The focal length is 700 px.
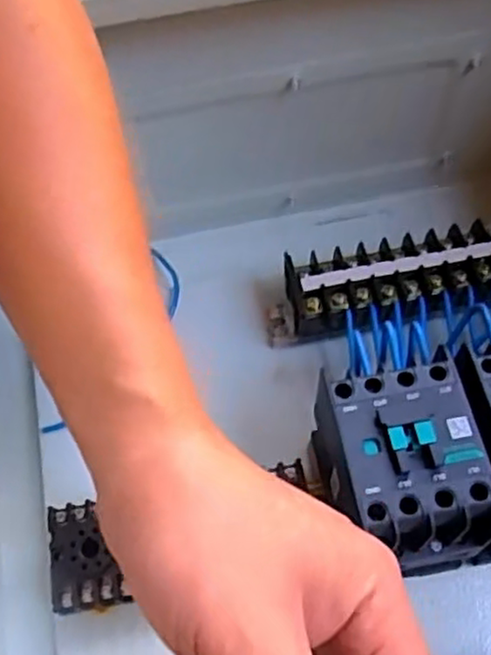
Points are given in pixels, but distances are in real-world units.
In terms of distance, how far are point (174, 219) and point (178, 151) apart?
63mm

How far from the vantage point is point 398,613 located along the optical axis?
0.199 m

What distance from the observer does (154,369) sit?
211mm

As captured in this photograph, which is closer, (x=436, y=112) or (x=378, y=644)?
(x=378, y=644)

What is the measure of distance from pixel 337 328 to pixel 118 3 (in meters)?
0.190

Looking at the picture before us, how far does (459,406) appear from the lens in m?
0.286

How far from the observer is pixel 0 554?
368 millimetres

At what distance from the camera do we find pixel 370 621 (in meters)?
0.196

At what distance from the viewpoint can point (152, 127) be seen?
373 mm

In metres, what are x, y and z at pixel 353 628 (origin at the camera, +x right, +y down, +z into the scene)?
(0.031, 0.087, 0.197)

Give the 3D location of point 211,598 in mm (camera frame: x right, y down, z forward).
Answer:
(-9, 72, 183)

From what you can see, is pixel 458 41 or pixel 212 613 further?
pixel 458 41

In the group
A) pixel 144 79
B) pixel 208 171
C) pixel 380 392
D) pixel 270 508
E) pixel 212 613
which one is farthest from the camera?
pixel 208 171

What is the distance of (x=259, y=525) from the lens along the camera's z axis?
197mm

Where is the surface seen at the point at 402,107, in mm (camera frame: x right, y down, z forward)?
(89, -124, 400)

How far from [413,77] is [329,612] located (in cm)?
29.0

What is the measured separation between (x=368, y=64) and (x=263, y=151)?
0.076m

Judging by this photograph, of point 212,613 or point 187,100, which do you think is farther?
point 187,100

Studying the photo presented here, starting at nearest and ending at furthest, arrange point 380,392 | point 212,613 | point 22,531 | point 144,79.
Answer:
1. point 212,613
2. point 380,392
3. point 144,79
4. point 22,531

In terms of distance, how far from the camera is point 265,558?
0.626 feet

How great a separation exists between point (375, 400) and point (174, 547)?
12.6 centimetres

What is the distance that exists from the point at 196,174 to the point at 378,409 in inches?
7.81

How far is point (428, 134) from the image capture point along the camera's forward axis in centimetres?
42.4
